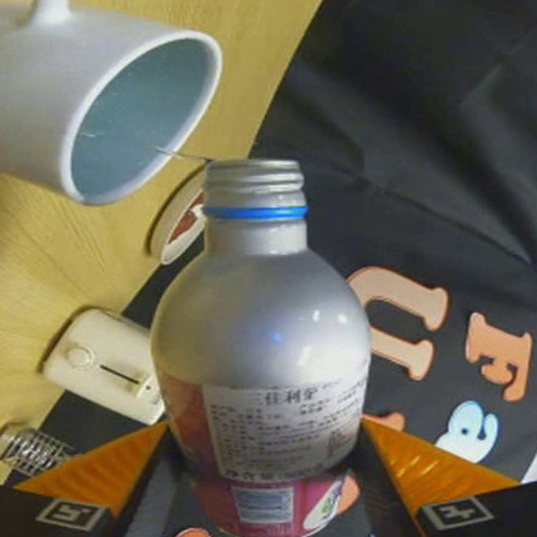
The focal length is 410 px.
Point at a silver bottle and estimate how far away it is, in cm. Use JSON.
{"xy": [259, 329], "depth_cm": 9.6}
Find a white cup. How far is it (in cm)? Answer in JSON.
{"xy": [36, 79], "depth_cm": 7.7}
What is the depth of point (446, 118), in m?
0.758
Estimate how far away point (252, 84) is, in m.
0.533
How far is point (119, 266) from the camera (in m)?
0.533
